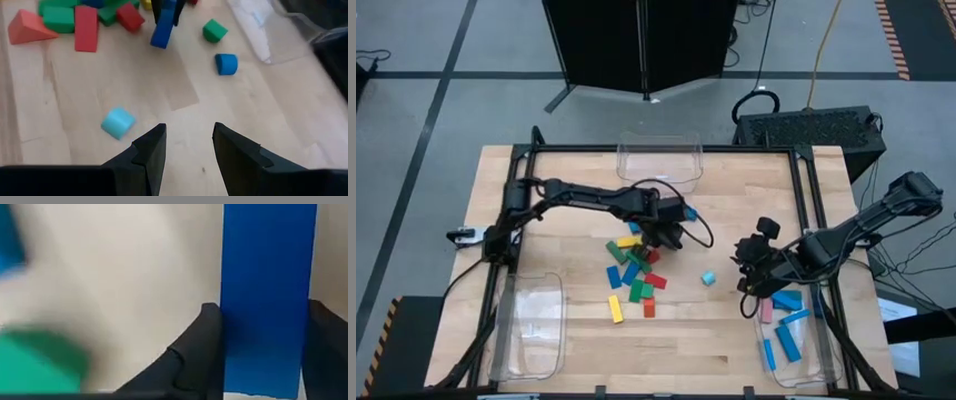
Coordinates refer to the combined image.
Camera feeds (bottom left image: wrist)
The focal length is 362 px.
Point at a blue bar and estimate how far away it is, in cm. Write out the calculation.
Location: (269, 260)
Edges: (221, 267), (310, 272)
Span in the image = √((310 - 221)² + (272 - 267)²) = 89 px
True span ≈ 2.3 cm
Distance = focal length · true span / span in the image = 362 · 2.3 / 89 = 9.4 cm
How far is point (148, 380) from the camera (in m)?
0.06
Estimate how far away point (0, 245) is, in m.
0.14
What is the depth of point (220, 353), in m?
0.08
